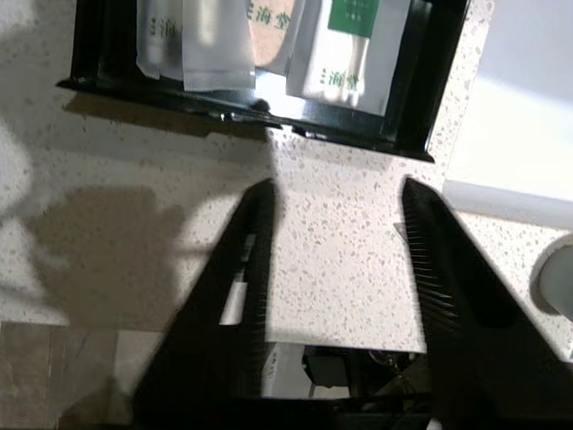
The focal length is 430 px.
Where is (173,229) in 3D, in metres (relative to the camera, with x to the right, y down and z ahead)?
(-0.079, 0.010, 0.306)

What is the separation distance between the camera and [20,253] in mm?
295

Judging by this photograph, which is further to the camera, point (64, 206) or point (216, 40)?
point (64, 206)

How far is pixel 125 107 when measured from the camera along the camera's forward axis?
0.913 feet

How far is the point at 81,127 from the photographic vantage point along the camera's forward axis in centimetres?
27.8

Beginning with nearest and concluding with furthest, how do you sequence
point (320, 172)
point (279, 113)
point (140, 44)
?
point (140, 44), point (279, 113), point (320, 172)

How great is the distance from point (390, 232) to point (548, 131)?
28.5 centimetres

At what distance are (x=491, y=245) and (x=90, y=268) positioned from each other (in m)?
0.307

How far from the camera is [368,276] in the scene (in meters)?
0.340

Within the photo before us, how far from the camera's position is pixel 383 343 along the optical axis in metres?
0.356

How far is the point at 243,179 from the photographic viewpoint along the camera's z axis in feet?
0.993

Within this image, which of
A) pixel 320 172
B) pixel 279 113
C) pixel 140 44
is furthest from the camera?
pixel 320 172

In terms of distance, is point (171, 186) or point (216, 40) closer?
point (216, 40)

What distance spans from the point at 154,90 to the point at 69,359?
0.626 m

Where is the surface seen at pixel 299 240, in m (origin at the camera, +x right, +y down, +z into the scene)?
(0.010, 0.019, 0.322)

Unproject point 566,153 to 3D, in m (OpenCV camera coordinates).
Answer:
(0.329, -0.072, 0.494)

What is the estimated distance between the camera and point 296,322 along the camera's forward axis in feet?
1.123

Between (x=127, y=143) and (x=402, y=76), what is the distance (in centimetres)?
18.4

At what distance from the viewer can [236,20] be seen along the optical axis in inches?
9.86

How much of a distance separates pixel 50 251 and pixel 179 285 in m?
0.088

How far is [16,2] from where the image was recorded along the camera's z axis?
0.253 meters

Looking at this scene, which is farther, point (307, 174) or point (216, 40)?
point (307, 174)

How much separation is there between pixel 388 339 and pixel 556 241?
168 millimetres
